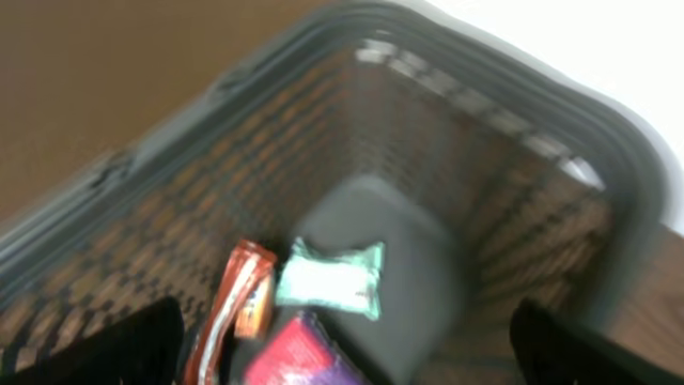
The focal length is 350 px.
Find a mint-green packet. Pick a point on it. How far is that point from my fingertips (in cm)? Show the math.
Where the fingertips would meet: pixel (341, 316), depth ~ 9.5 cm
Mint-green packet: pixel (331, 281), depth ~ 40.3 cm
Forward = object depth - fingertip depth = 40.3 - 9.5 = 30.8 cm
Right of the fingertips ~ -1.4 cm
Down from the fingertips ~ 6.8 cm
Total distance = sqrt(forward**2 + right**2 + down**2) = sqrt(30.8**2 + (-1.4)**2 + 6.8**2) = 31.6 cm
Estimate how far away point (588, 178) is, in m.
0.246
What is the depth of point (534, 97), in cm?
24.4
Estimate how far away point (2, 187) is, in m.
0.540
